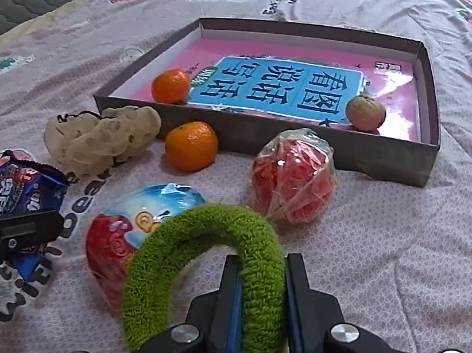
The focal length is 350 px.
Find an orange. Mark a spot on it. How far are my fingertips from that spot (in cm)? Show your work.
Where the fingertips would meet: pixel (269, 272), depth ≈ 12.9 cm
Orange: pixel (190, 147), depth ≈ 25.2 cm
Forward = object depth - fingertip depth = 25.2 - 12.9 = 12.3 cm
Right of the fingertips ≈ -5.6 cm
Down from the fingertips ≈ -5.6 cm
Straight-line distance = √(forward² + right² + down²) = √(12.3² + (-5.6)² + (-5.6)²) = 14.6 cm
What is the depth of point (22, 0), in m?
0.65
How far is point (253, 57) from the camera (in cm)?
41.0
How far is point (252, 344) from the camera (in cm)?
9.4
